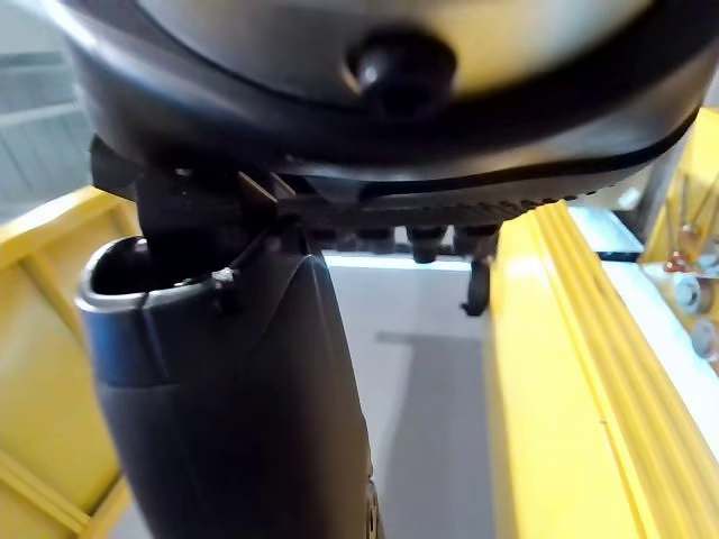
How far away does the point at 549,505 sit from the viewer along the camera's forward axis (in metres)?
0.218

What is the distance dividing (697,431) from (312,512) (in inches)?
6.90

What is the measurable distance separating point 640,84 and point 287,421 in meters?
0.079

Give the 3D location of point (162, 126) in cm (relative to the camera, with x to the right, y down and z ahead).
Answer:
(-3.3, -2.4, 5.5)

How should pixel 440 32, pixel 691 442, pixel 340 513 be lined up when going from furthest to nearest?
pixel 691 442, pixel 340 513, pixel 440 32

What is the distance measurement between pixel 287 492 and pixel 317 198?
0.057 m

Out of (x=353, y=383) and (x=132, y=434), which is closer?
(x=132, y=434)

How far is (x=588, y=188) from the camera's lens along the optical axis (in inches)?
2.55

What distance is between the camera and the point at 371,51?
4.6 cm

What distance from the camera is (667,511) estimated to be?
4.94 inches

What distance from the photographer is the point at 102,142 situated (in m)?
0.064

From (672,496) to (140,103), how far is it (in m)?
0.206

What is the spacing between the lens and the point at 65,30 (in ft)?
0.156

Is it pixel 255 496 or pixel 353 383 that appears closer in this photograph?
pixel 255 496

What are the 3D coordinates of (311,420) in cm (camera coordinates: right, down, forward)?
(-1.1, 2.8, 6.5)

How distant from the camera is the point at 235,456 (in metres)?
0.056

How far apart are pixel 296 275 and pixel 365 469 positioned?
55 millimetres

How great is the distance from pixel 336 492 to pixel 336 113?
0.243ft

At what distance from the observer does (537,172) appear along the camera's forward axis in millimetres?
61

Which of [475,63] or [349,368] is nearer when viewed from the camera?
[475,63]

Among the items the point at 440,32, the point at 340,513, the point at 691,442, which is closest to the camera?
the point at 440,32

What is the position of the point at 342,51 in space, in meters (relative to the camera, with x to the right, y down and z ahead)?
(-0.003, -0.031, 0.047)

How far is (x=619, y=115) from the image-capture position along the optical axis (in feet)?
0.176
